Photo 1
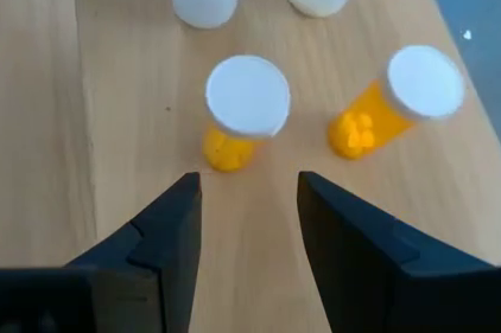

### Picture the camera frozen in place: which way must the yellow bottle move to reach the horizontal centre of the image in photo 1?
left

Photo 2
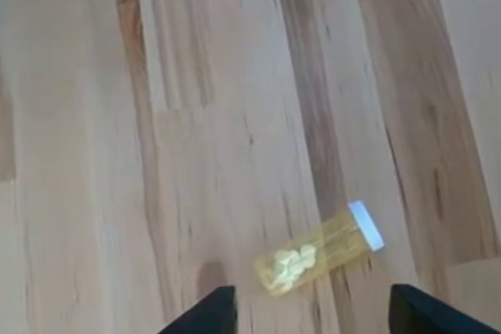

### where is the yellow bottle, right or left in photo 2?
right

